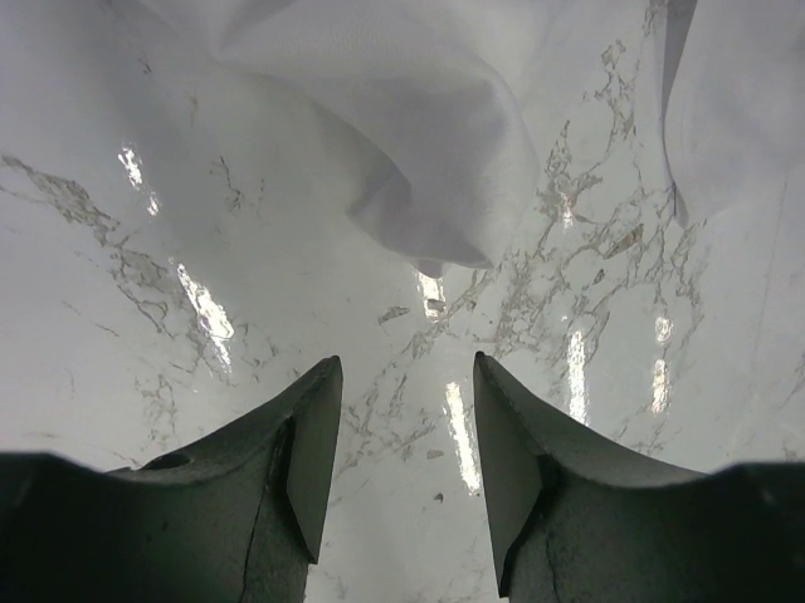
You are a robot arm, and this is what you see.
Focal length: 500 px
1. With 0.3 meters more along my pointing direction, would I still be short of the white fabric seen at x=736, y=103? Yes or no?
No
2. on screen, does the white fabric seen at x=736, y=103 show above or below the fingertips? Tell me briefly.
The white fabric seen at x=736, y=103 appears above the fingertips in the image.
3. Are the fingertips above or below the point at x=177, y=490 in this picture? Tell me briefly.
The fingertips appear above the point at x=177, y=490 in the picture.
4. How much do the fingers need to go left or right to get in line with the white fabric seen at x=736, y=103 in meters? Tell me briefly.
Estimate: 0.162 meters right.
